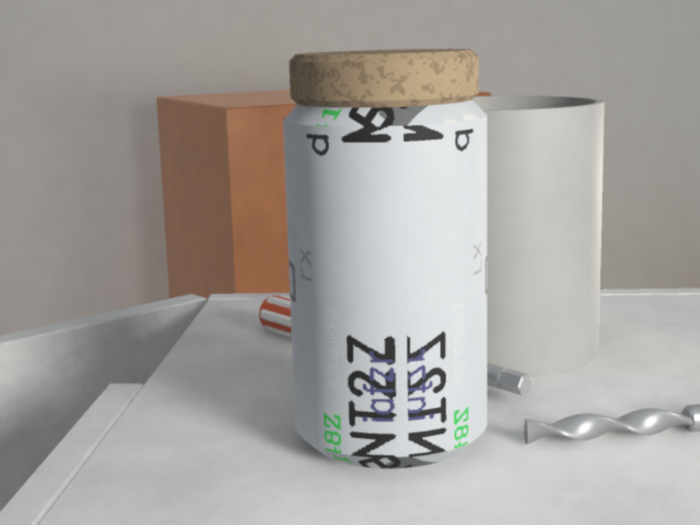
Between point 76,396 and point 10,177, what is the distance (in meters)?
2.616

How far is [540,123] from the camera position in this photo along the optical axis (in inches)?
15.49

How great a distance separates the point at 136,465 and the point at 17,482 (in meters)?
0.180

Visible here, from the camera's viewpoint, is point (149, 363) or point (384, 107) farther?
point (149, 363)

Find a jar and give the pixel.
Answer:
(388, 254)

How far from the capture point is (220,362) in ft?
1.452

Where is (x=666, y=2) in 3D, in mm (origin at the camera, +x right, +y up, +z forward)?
(982, 808, 3329)

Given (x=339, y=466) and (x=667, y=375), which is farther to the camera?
(x=667, y=375)

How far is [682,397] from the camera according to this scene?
1.268 ft

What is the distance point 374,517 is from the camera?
0.299 meters

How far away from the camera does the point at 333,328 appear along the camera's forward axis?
321 millimetres

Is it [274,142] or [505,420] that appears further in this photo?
[274,142]

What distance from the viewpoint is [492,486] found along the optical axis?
0.317 meters

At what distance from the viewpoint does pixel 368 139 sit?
0.998 ft

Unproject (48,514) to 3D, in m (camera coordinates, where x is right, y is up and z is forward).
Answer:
(-0.086, -0.072, 0.306)

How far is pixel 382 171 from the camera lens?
0.306 meters

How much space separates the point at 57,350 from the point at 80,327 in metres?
0.015

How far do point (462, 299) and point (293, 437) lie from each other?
0.261ft
